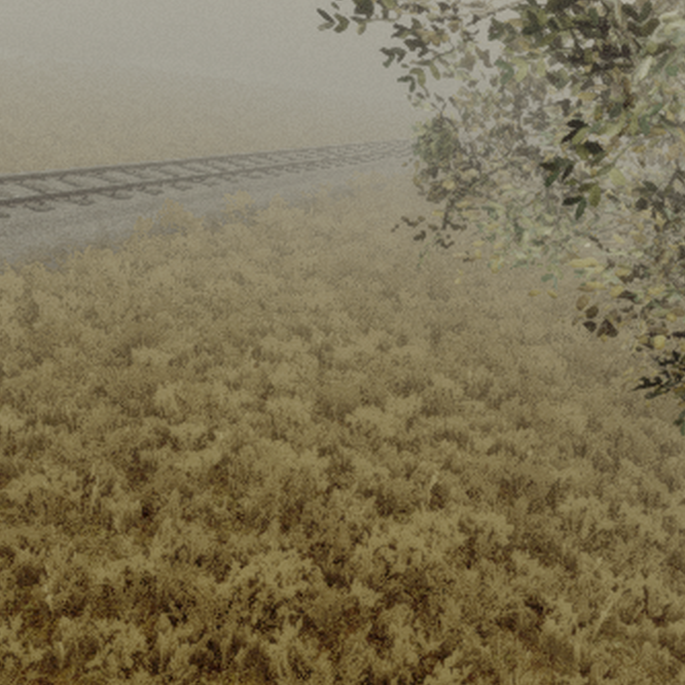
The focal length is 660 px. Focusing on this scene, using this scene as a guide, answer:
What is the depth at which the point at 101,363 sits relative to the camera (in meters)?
9.75

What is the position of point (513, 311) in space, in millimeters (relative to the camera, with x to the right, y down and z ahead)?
(3723, -687, 13789)

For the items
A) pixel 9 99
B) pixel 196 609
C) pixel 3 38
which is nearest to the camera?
pixel 196 609

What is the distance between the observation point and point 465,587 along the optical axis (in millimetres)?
6232

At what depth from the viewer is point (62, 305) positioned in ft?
38.3

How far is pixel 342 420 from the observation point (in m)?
9.71

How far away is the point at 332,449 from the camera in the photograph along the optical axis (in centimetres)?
876

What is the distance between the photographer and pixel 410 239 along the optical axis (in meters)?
18.4

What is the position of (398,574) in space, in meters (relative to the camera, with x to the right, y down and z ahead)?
(0.63, 2.44, 7.05)

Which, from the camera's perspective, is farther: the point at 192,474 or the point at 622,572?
the point at 192,474

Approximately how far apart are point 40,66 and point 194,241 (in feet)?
105

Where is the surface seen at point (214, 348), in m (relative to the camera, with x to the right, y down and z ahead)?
(-1.97, 0.07, 10.82)

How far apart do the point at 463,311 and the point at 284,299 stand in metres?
3.61

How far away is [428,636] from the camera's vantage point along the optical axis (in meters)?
6.36

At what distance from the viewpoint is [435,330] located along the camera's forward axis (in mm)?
12936

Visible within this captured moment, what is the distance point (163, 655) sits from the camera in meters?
5.69

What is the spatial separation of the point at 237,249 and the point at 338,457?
25.6ft

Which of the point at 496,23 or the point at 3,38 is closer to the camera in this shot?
the point at 496,23

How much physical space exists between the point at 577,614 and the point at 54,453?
5671 millimetres

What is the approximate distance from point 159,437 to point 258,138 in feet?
79.5

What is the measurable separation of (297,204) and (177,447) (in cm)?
1241

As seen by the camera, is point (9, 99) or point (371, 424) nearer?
point (371, 424)

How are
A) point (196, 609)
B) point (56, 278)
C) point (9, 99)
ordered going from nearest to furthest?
point (196, 609) → point (56, 278) → point (9, 99)
